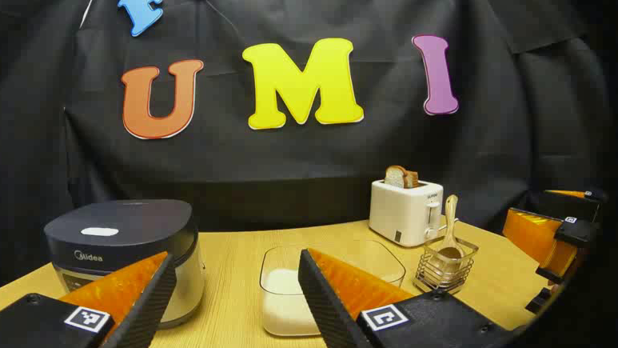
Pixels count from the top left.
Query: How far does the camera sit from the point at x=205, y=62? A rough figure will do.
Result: 70 centimetres
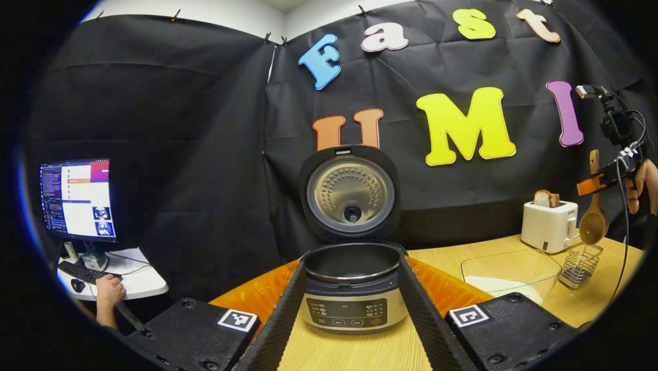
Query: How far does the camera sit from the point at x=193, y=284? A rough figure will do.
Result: 72 centimetres
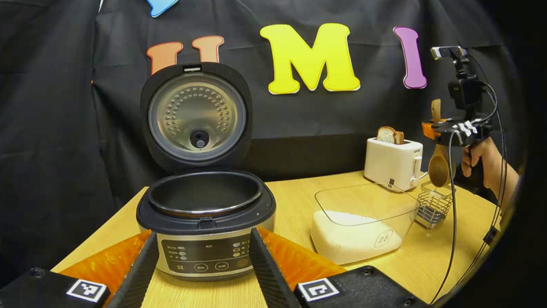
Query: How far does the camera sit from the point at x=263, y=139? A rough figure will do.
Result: 77 centimetres
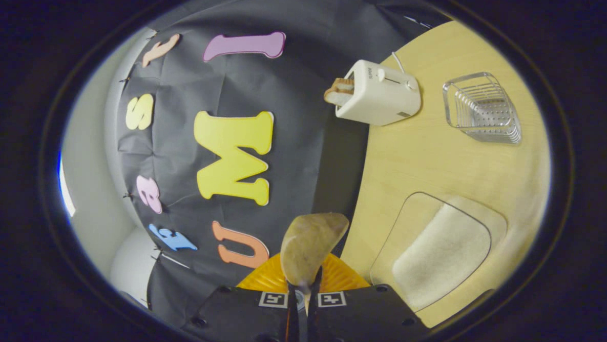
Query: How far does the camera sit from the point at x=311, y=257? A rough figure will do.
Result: 8 centimetres
